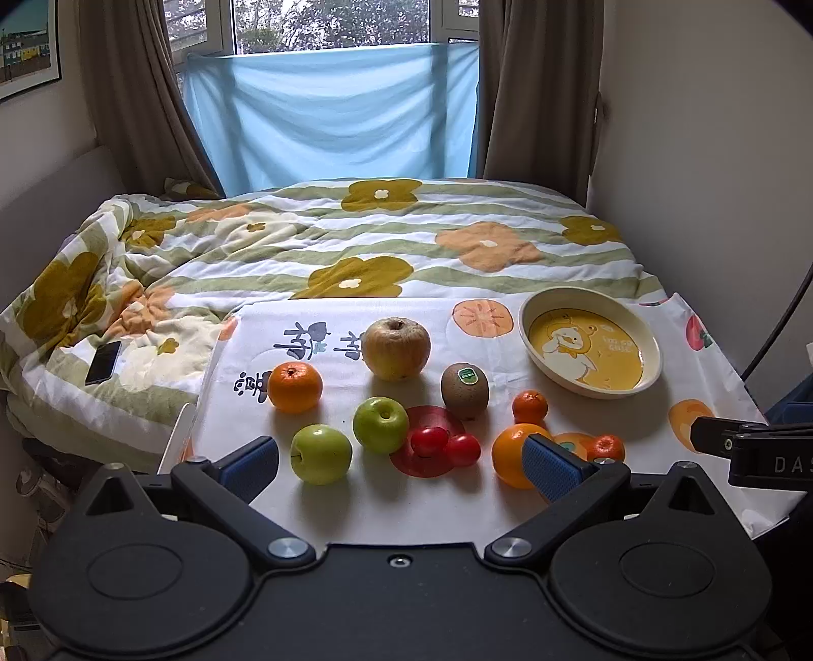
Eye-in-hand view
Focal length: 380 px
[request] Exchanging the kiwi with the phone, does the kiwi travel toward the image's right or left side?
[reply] left
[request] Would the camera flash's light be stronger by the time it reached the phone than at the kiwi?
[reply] no
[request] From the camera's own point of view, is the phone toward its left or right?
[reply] left
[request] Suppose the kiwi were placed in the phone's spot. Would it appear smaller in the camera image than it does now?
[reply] yes
